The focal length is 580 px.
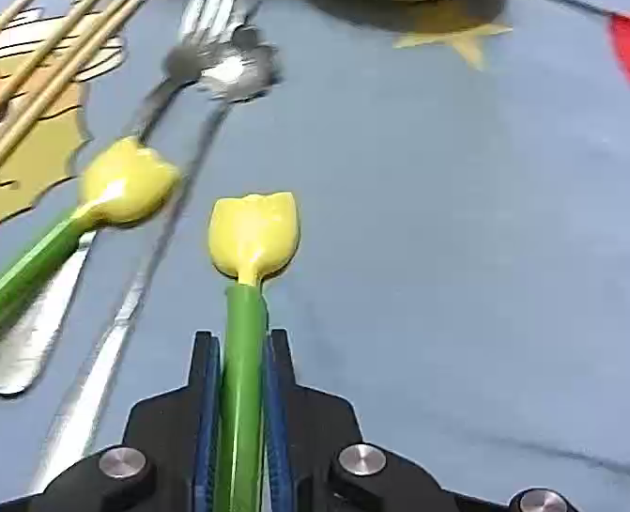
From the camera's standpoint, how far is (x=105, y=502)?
69 millimetres

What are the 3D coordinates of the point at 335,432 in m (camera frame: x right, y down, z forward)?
(0.004, 0.029, 0.092)

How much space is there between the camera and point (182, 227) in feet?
0.51

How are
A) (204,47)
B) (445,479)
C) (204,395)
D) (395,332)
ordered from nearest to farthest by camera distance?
(204,395) → (445,479) → (395,332) → (204,47)

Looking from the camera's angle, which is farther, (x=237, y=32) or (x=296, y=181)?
(x=237, y=32)

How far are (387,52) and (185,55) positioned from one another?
2.90 inches

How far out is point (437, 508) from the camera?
0.239ft

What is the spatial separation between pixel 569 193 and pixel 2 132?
18.8 centimetres

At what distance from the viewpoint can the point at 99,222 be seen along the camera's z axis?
15.6 cm

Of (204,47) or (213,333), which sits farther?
(204,47)

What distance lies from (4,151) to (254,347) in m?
0.11

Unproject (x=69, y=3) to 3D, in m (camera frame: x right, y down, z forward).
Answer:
(-0.107, -0.113, 0.223)

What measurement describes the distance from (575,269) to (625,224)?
1.05 inches

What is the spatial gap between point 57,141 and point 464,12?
162 mm

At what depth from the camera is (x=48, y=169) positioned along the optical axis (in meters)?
0.17

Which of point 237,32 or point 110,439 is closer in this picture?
point 110,439

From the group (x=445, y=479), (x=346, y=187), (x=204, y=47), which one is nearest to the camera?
(x=445, y=479)

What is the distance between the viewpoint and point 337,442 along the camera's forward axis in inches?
3.52

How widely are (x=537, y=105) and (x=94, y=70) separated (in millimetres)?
161

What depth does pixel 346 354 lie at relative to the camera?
137 mm

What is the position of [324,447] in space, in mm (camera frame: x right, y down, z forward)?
(2, 30, 88)

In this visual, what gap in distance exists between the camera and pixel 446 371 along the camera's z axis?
13.4 centimetres

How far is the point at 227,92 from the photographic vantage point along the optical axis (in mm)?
187
